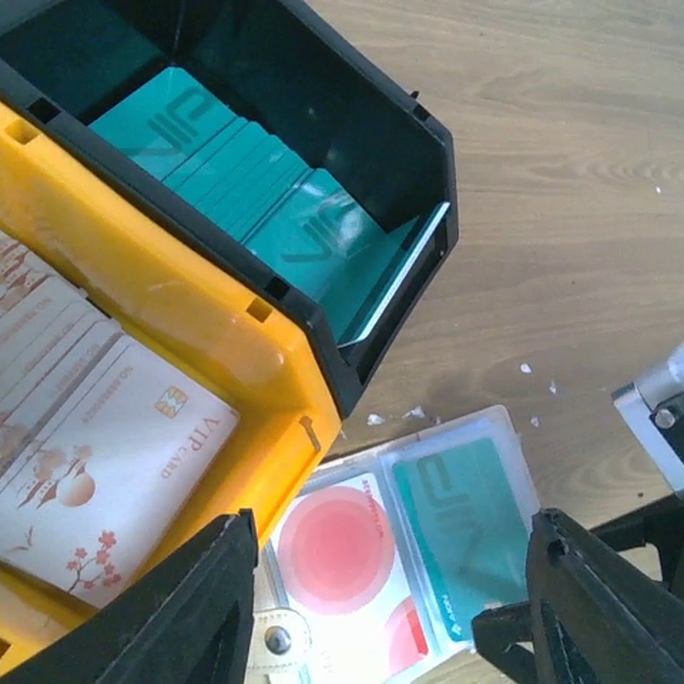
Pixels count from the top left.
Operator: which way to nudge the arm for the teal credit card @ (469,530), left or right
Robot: To reach the teal credit card @ (469,530), the hand has to go right.
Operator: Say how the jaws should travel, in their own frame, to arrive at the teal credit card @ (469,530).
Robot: In the end effector's own frame, reaching the teal credit card @ (469,530) takes a move of 41 mm right, 133 mm down and 143 mm forward.
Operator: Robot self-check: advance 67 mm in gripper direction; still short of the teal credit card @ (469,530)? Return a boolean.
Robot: true
